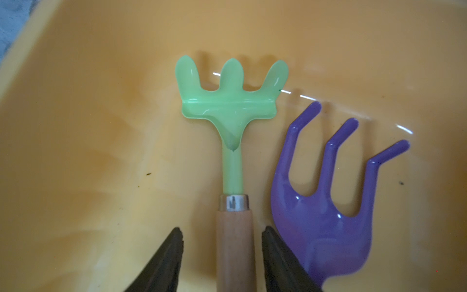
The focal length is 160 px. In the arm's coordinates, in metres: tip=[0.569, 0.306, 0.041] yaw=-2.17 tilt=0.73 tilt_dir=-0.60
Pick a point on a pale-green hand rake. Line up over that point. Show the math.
Pale-green hand rake: at (228, 103)
Where the gripper would land: (225, 237)
Gap right in the picture ≈ 0.002 m
Gap up in the picture ≈ 0.080 m
Picture right, in the arm's axes = (cos(yaw), sin(yaw)) = (cos(-2.17), sin(-2.17)) = (-0.564, -0.826)
Picture up, in the arm's axes = (-sin(yaw), cos(yaw)) = (0.826, -0.564)
Move = gap right × picture right + gap up × picture up = 0.002 × (-0.564, -0.826) + 0.080 × (0.826, -0.564) = (0.065, -0.047) m
Target = tip + move = (0.569, 0.306) + (0.065, -0.047) = (0.634, 0.259) m
Distance to move = √(0.065² + (-0.047)²) = 0.080 m
Lined up to begin with (within 0.02 m)? 0.080 ≥ 0.02, so no
